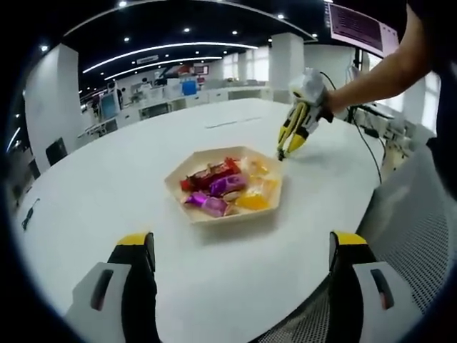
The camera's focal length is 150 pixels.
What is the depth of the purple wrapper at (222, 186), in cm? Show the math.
Actual span ≈ 6.0 cm
Edges: (210, 190), (244, 179)
Span in the image = √((244 - 210)² + (190 - 179)²) = 36 px
Distance from the camera = focal length × actual span / span in the image = 150 × 6.0 / 36 = 25.0 cm
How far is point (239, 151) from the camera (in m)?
0.350
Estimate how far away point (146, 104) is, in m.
1.888
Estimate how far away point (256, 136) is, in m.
0.489
